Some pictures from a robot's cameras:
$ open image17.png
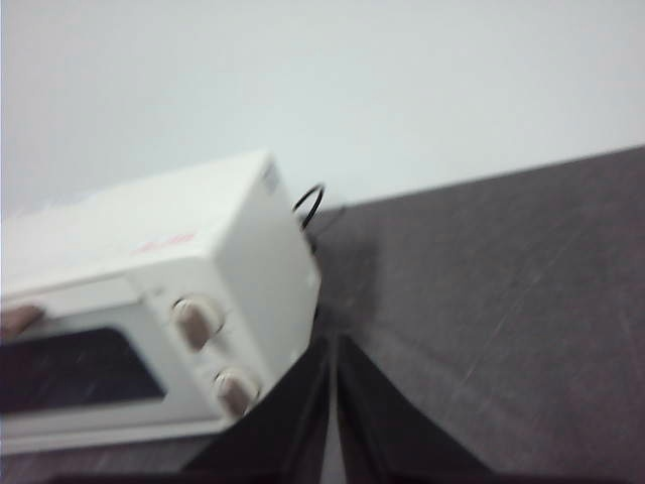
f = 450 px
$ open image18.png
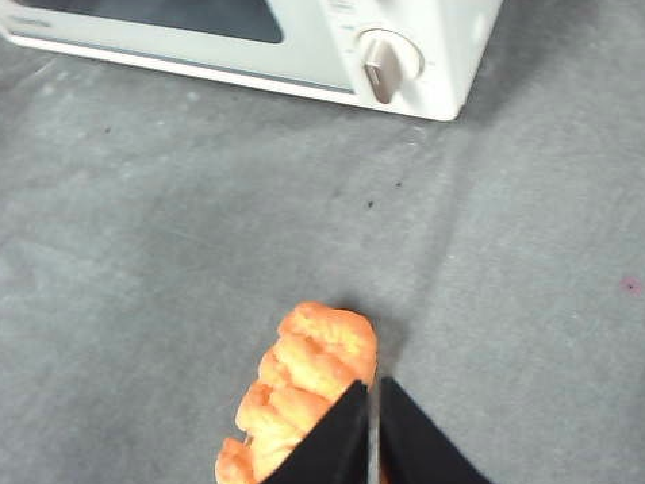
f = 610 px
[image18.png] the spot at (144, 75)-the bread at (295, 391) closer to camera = the bread at (295, 391)
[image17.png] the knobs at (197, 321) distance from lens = 31.7 cm
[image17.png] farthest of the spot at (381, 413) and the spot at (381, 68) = the spot at (381, 68)
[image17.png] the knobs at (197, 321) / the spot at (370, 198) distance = 49.5 cm
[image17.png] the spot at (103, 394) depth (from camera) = 39.2 cm
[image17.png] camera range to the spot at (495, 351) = 42.7 cm
